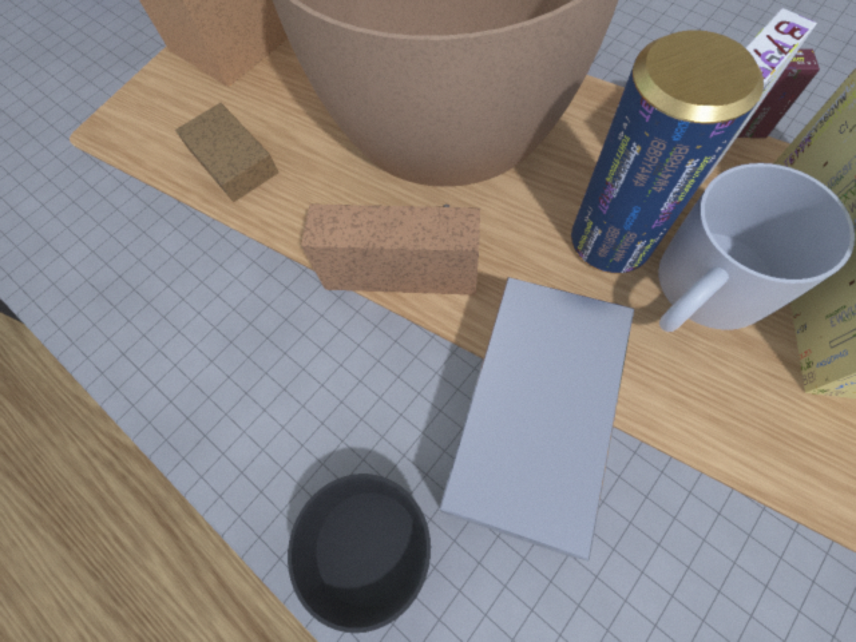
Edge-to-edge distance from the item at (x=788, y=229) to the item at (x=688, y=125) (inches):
0.2
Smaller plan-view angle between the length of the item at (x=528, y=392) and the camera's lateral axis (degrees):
72
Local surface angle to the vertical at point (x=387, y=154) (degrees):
15
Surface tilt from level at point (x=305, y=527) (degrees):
80
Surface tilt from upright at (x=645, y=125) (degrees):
0
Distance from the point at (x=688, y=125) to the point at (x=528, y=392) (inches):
5.4
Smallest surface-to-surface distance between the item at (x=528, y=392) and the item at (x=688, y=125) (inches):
1.6
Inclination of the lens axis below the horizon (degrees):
66
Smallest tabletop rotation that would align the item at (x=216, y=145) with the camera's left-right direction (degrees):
50
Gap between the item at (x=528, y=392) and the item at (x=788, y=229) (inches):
0.7
